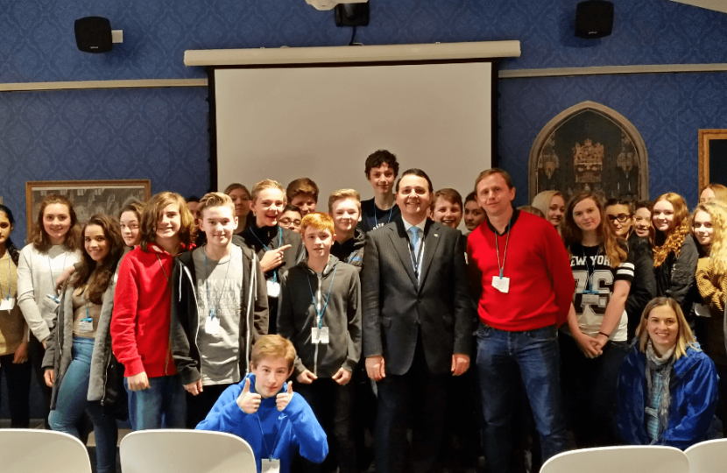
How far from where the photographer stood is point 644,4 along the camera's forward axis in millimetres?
4875

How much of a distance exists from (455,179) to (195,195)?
2.10 metres

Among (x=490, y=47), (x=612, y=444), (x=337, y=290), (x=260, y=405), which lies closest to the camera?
(x=260, y=405)

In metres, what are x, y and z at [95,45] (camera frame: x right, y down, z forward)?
(-2.11, -1.51, 4.90)

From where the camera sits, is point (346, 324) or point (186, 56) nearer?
point (346, 324)

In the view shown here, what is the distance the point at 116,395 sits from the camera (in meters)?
2.89

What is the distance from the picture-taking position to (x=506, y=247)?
9.32 ft

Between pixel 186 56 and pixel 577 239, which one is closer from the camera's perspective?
pixel 577 239

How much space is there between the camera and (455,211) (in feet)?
11.6

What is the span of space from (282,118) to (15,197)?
2.32m

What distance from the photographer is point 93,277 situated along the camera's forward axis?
303 cm

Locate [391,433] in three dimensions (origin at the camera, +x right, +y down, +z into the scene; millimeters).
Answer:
(132, 910, 2871)

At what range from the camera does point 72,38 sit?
16.7 feet

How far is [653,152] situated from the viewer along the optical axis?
193 inches

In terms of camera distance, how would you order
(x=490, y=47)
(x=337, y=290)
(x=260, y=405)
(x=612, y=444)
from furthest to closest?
(x=490, y=47) > (x=612, y=444) > (x=337, y=290) > (x=260, y=405)

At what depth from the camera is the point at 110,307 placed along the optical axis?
287 cm

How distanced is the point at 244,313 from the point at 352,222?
725mm

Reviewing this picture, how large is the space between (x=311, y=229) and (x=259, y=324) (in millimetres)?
479

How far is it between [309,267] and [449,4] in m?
3.02

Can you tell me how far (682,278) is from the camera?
130 inches

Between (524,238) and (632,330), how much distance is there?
1.12 meters

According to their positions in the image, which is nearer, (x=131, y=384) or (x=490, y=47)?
(x=131, y=384)

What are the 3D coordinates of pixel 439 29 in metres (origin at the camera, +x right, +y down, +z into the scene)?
(0.60, -1.64, 4.92)
